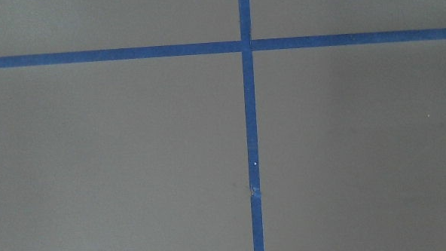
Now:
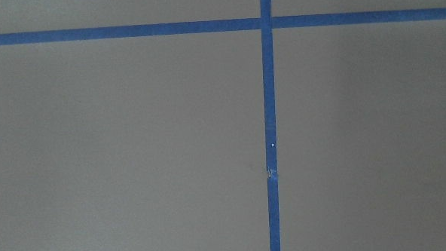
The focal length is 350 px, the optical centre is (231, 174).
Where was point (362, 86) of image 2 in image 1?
[341, 105]
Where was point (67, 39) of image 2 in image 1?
[50, 63]
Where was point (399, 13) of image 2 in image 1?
[375, 35]
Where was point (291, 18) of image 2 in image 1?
[270, 41]
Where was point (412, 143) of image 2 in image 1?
[390, 160]
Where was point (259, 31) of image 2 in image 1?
[240, 53]
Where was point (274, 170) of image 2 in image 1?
[257, 188]
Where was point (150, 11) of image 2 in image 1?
[132, 35]
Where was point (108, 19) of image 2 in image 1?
[90, 42]
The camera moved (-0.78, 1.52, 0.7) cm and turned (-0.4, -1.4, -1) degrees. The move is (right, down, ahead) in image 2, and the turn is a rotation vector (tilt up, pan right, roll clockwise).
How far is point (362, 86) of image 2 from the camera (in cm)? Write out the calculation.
Match in image 1: (341, 105)
Lens distortion: small
Without the rotation = (341, 105) rotated by (0.4, 1.4, 1) degrees = (352, 104)
Disparity in y = 104 - 86 = 18 px
Pixels from centre = 104 - 174 = -70 px
Depth = (focal length * move down - pixels from centre * move ahead) / disparity = (350 * 1.52 - (-70) * 0.7) / 18 = (532 - (-49)) / 18 = 581 / 18 = 32.3 cm
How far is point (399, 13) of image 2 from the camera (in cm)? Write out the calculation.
Match in image 1: (375, 35)
Lens distortion: small
Without the rotation = (375, 35) rotated by (0.4, 1.4, 1) degrees = (388, 33)
Disparity in y = 33 - 13 = 20 px
Pixels from centre = 33 - 174 = -141 px
Depth = (focal length * move down - pixels from centre * move ahead) / disparity = (350 * 1.52 - (-141) * 0.7) / 20 = (532 - (-98.7)) / 20 = 630.7 / 20 = 31.5 cm
